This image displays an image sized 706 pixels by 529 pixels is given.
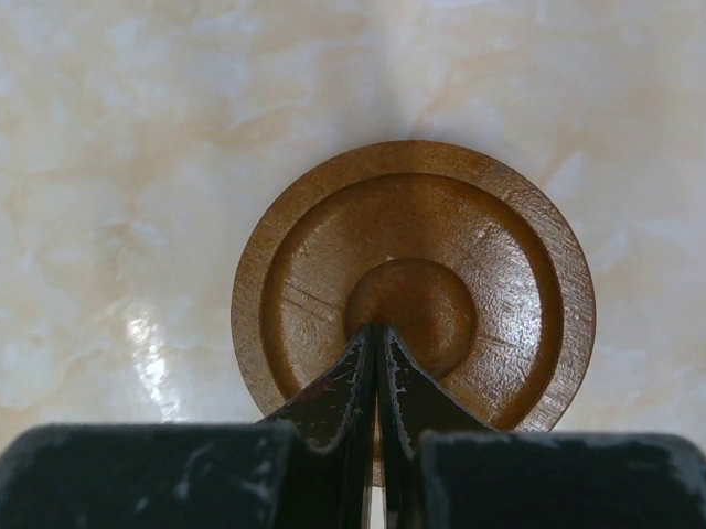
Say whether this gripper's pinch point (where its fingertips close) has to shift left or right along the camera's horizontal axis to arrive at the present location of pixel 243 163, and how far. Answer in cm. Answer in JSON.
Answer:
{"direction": "left", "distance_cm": 4.2}

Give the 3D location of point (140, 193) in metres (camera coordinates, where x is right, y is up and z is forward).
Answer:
(-0.067, 0.023, 0.157)

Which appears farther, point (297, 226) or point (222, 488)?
point (297, 226)

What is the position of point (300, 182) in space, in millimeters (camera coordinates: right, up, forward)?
(-15, 25, 145)

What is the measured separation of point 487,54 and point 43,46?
13.5 cm

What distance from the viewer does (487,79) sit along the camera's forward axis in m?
0.138

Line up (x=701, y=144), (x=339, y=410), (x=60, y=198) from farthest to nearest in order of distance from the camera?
(x=60, y=198) → (x=701, y=144) → (x=339, y=410)

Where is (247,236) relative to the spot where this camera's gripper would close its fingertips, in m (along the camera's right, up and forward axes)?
(-0.041, 0.030, 0.007)

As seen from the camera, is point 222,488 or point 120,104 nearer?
point 222,488

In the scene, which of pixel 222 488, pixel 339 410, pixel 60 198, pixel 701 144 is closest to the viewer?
pixel 222 488

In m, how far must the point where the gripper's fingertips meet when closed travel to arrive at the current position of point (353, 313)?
0.010

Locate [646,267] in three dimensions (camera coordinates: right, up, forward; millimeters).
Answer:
(92, -1, 141)

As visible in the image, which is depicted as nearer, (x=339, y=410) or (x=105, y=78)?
(x=339, y=410)

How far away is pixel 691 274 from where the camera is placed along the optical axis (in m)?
0.140

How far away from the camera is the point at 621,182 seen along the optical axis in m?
0.138

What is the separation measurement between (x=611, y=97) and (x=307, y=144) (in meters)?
0.092

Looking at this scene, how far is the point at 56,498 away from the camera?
0.032 meters

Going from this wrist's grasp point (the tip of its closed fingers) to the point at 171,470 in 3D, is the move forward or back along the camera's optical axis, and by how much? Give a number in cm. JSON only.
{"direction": "back", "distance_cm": 11.6}

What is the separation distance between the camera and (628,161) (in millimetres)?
137

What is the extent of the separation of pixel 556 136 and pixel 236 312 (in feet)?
0.366

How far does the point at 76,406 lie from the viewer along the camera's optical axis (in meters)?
0.174

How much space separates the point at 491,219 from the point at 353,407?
78mm

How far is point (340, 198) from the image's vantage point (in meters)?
0.145

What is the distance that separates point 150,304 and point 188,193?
1.57 inches

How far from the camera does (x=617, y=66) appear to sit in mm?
133

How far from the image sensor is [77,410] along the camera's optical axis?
0.571ft

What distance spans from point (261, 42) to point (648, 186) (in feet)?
0.407
